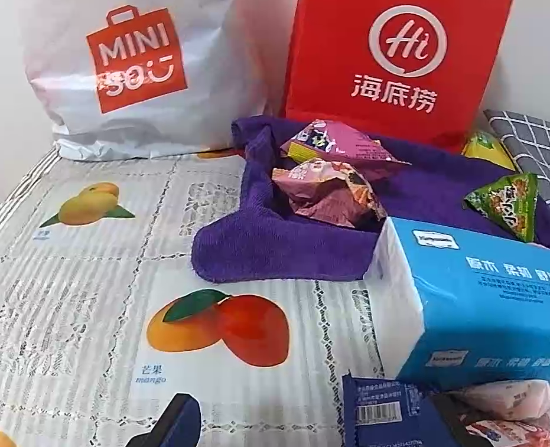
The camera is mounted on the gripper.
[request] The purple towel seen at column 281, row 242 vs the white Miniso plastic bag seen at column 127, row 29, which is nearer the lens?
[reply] The purple towel
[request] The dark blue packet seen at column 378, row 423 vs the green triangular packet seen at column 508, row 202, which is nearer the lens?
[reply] The dark blue packet
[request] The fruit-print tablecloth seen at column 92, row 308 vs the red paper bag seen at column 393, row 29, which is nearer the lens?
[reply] The fruit-print tablecloth
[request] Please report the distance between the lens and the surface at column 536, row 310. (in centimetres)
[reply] About 15.8 centimetres
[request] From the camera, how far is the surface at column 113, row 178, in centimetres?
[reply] About 33.0 centimetres
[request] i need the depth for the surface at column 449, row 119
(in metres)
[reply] About 0.387 metres
